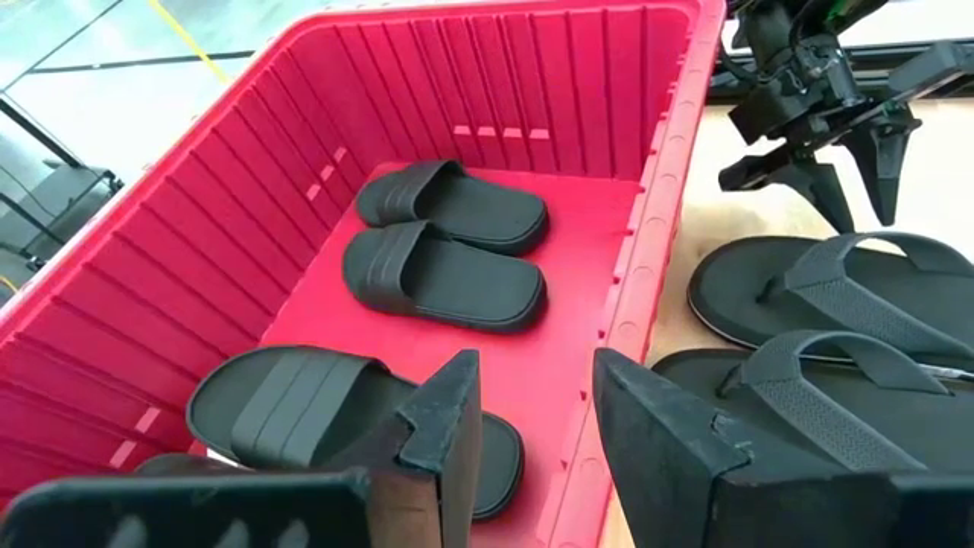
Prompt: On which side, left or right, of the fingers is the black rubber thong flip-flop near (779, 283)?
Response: right

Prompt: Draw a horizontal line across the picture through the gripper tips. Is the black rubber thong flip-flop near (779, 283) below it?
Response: no

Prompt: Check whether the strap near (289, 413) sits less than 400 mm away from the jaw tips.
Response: yes

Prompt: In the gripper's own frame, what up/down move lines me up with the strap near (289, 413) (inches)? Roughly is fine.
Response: down: 6 in

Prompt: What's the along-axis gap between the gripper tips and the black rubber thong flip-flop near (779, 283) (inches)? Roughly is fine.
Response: around 11 in

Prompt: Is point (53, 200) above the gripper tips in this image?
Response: yes

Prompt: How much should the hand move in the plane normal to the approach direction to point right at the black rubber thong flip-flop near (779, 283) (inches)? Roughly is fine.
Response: right: 9 in, down: 3 in

